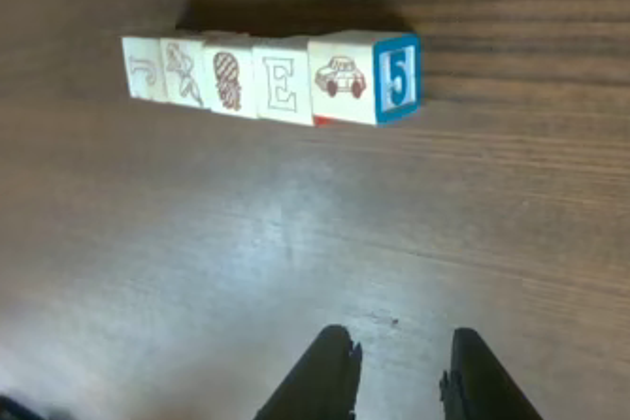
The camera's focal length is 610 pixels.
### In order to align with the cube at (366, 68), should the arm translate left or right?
Left.

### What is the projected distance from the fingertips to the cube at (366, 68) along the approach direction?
13.3 cm.

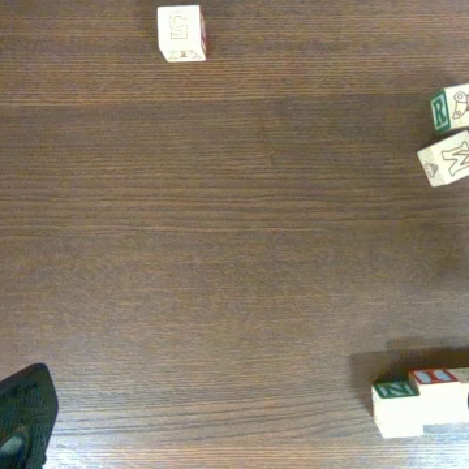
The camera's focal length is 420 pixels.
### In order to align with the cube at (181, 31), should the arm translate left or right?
Left.

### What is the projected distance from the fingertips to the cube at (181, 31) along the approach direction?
26.4 cm.

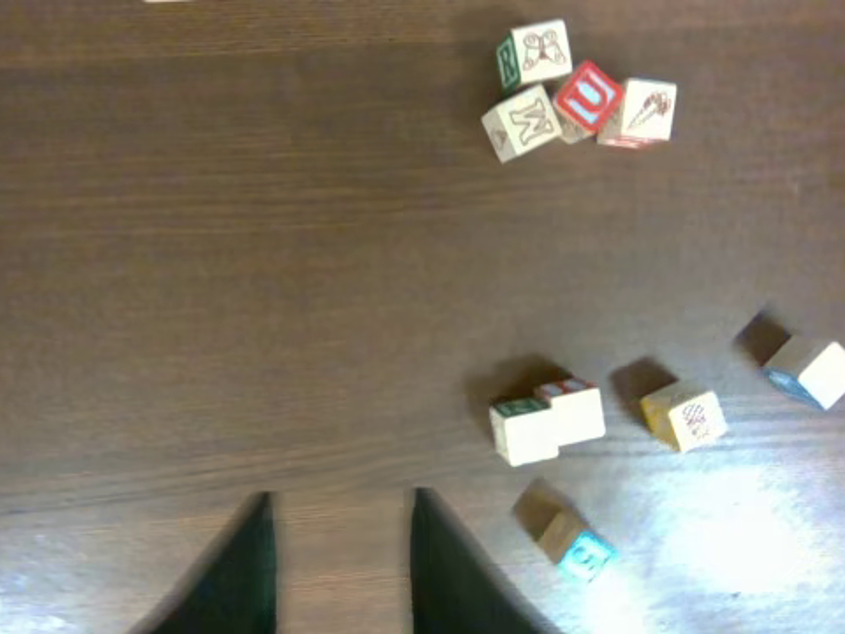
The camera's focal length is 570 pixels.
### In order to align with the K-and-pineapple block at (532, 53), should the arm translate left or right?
Right.

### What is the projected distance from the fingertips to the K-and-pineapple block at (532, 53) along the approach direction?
27.9 cm.

